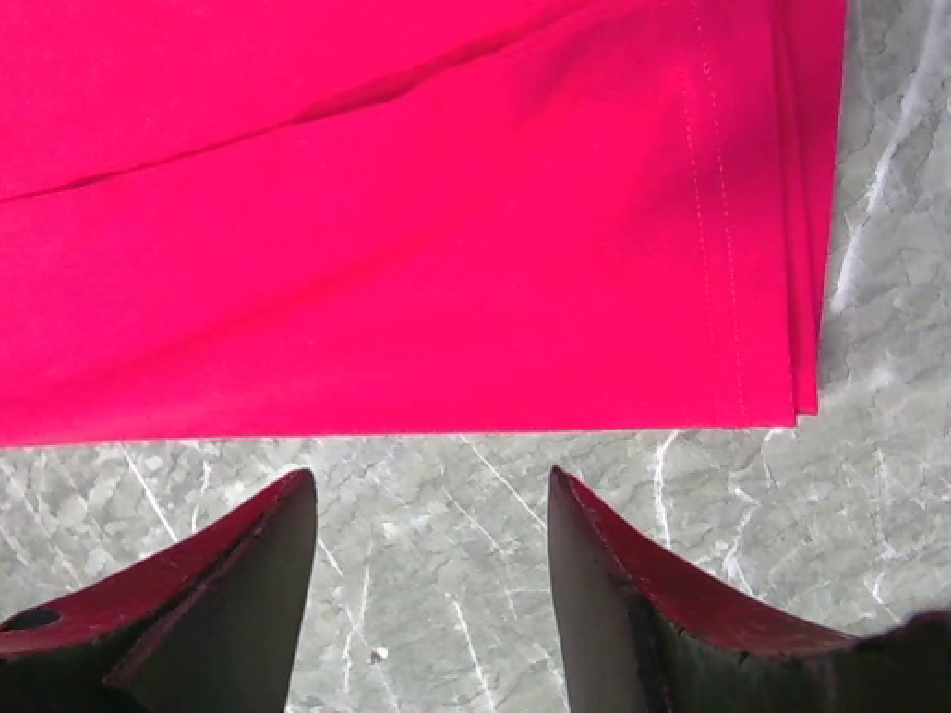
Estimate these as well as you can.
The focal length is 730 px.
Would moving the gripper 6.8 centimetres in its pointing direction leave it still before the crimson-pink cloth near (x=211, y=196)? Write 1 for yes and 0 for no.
1
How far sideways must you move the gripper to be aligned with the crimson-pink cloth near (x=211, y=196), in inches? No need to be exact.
Left by 3 inches.
